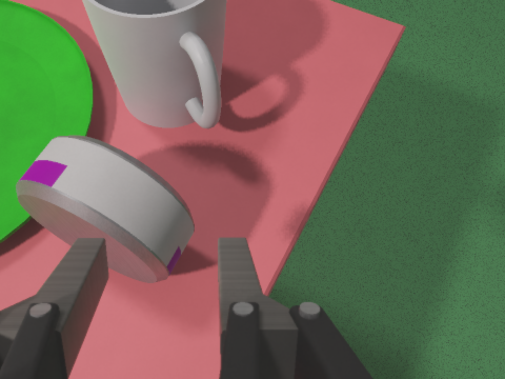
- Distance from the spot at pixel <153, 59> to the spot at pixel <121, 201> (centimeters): 9
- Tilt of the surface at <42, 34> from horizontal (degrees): 20
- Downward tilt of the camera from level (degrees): 62
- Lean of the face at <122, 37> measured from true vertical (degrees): 2
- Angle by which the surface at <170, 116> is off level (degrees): 86
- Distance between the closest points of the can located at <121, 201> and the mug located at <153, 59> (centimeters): 6
